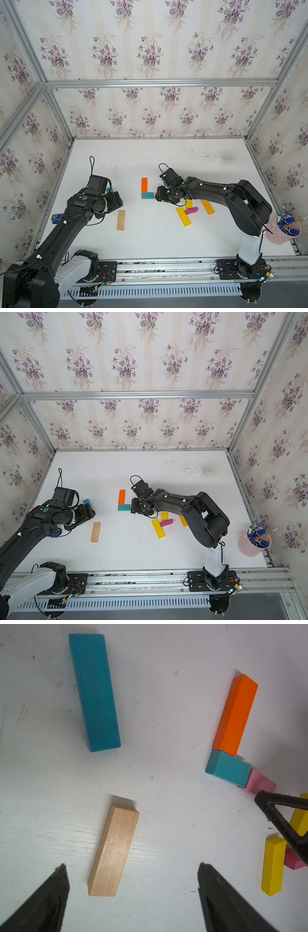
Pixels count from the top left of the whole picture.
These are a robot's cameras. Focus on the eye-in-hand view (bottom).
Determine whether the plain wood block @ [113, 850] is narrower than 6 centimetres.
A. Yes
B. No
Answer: A.
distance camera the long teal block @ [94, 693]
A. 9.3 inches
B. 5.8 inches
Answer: B.
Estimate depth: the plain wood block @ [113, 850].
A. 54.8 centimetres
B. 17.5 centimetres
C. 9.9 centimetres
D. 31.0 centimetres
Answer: B.
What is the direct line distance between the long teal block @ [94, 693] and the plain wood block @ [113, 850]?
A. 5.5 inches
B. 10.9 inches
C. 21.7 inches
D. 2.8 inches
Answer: A.
